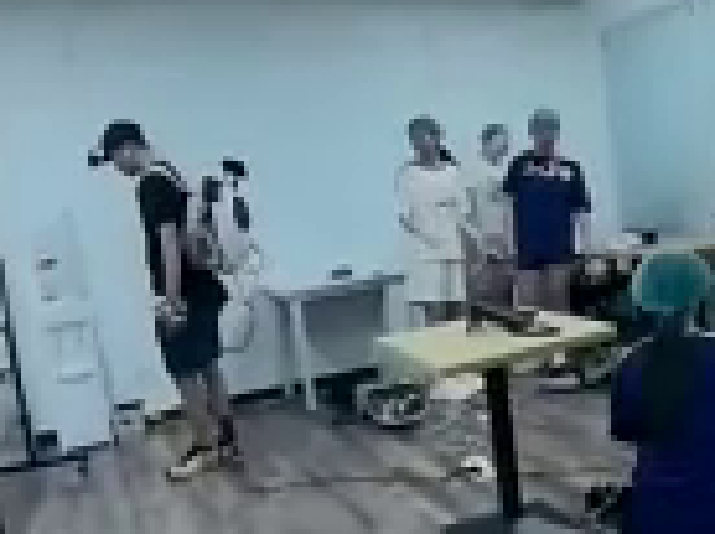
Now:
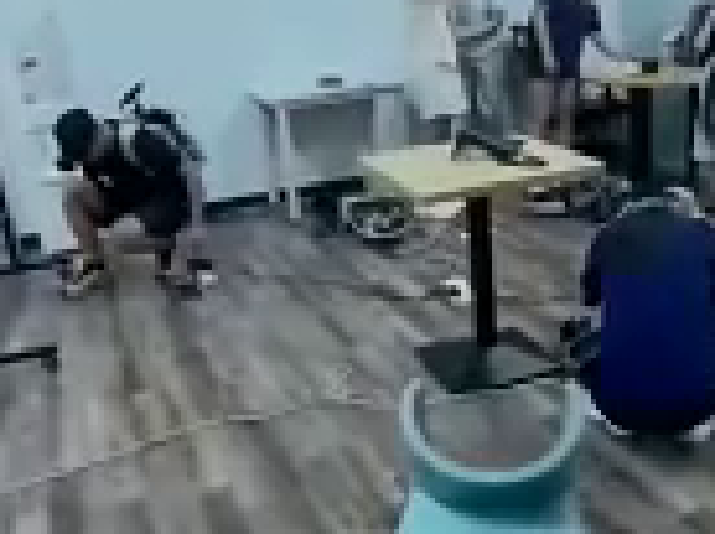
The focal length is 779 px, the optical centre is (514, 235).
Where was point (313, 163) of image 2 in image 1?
[327, 354]
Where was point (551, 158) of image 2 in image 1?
[563, 325]
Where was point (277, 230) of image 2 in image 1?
[294, 422]
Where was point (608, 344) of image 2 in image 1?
[640, 479]
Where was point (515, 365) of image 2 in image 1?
out of view
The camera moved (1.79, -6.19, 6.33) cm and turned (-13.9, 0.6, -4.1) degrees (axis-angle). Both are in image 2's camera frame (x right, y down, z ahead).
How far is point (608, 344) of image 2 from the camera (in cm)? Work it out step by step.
Match in image 1: (640, 479)
Lens distortion: too large to triangulate
Depth by eye ≈ 213.4 cm
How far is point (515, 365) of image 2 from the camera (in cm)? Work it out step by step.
Match in image 1: out of view, so can't triangulate
Depth by eye ≈ 267.2 cm
